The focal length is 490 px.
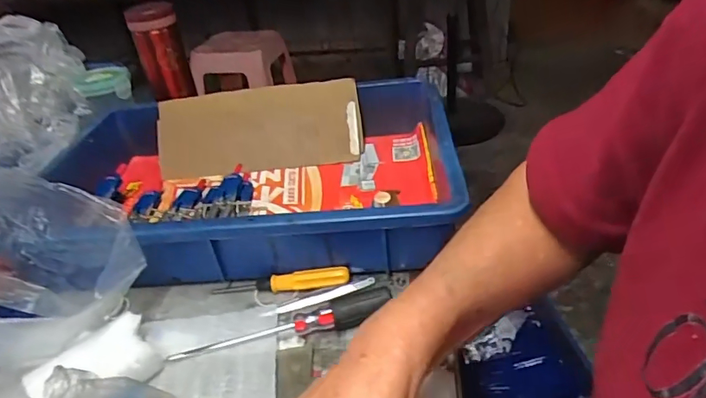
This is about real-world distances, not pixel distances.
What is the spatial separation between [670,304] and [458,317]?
10.3 cm

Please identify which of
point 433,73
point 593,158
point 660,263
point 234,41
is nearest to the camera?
point 660,263

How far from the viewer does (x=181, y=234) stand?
1.320 ft

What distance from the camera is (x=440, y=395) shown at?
322mm

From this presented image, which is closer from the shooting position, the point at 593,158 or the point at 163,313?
the point at 593,158

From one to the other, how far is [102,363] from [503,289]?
285mm

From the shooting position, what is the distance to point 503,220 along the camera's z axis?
0.31 m

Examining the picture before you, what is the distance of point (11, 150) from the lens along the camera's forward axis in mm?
553

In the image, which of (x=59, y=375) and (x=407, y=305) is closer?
(x=407, y=305)

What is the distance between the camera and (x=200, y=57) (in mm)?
1754

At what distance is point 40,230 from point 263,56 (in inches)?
60.04

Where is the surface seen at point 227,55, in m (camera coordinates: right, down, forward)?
(-0.452, -0.514, 1.767)

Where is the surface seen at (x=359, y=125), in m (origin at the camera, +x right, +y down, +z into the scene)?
(0.008, -0.091, 0.605)

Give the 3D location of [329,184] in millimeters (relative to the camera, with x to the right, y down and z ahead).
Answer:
(-28, -17, 577)

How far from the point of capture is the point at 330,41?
8.914 feet

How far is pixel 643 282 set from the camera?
0.21 meters

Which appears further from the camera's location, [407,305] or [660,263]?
[407,305]

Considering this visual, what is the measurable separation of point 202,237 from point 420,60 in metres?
2.26

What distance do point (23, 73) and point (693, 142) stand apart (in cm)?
68.3

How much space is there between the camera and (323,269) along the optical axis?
16.88 inches

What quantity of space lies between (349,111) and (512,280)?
0.37 metres

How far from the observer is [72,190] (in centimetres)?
38.9

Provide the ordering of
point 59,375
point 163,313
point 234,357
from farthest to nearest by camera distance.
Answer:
point 163,313
point 234,357
point 59,375
